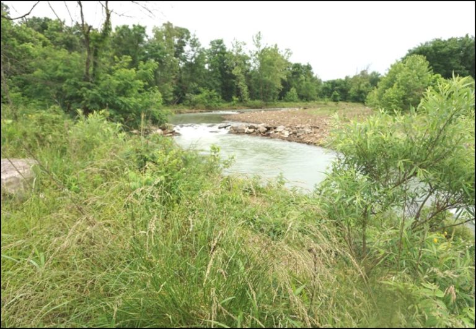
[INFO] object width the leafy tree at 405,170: 250 centimetres
